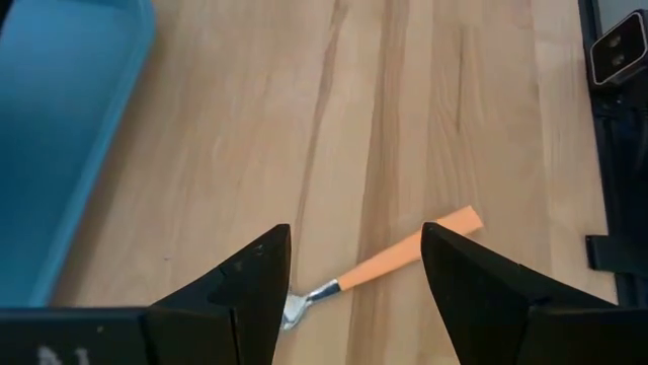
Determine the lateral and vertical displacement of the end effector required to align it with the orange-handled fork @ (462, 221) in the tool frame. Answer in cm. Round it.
9 cm right, then 5 cm down
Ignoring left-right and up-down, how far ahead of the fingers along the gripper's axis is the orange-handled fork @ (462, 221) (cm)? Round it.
13 cm
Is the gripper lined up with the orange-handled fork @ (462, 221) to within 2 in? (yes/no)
No
